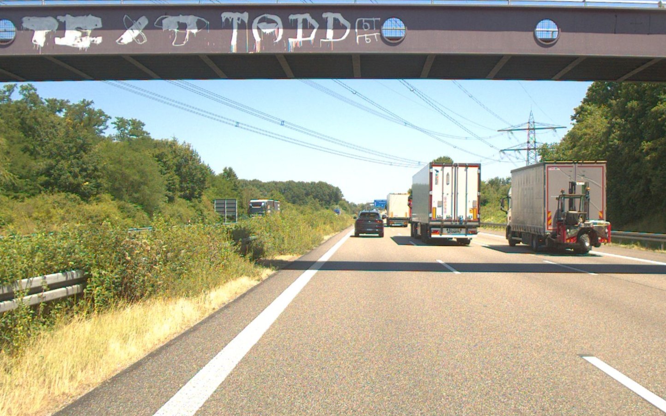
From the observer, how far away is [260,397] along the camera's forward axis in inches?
248

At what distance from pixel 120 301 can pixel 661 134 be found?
140 feet

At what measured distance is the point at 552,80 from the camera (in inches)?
884

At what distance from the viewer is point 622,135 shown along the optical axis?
50.4 m

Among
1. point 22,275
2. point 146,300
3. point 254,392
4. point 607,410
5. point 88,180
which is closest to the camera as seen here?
point 607,410

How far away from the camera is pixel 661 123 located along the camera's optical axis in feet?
151

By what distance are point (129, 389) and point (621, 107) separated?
5177 cm

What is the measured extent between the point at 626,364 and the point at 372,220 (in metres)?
41.0

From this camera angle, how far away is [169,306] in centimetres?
1127

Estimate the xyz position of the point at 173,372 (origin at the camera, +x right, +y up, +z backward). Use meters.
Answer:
(-1.55, -1.53, -7.37)

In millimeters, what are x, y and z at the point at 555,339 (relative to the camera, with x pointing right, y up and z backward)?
(2806, -1579, -9241)

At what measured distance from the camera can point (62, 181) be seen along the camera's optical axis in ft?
251

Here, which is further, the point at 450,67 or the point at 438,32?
the point at 450,67

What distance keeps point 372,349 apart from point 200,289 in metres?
5.44

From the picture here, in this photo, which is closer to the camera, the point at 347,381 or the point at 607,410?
the point at 607,410

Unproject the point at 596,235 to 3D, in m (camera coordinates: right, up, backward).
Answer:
(10.05, -1.00, -27.85)

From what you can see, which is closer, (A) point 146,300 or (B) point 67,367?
(B) point 67,367

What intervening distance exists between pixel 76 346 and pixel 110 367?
0.61 m

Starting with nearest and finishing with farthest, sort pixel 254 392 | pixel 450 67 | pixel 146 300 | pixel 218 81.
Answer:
pixel 254 392 < pixel 146 300 < pixel 450 67 < pixel 218 81

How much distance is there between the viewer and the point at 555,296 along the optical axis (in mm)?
14288

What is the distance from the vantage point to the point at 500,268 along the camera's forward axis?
21912 mm

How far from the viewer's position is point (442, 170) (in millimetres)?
36277

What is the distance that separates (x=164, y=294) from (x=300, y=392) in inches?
280
